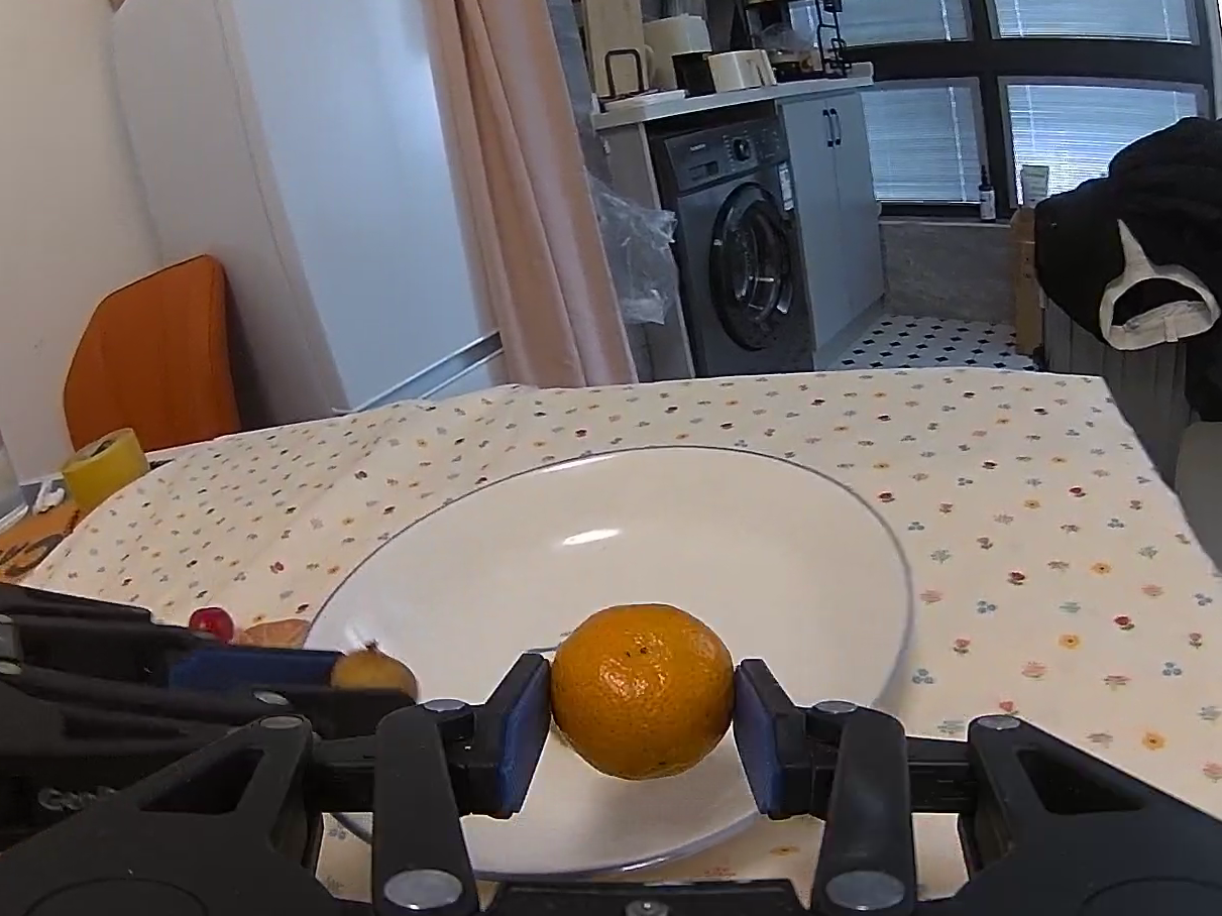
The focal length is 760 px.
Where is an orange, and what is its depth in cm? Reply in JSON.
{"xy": [644, 675], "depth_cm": 13.0}
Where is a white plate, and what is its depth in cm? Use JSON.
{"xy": [762, 548], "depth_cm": 28.2}
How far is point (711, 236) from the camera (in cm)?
169.8
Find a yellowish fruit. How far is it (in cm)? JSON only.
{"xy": [363, 671], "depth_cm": 19.0}
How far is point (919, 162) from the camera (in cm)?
244.9
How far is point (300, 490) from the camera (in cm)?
46.3
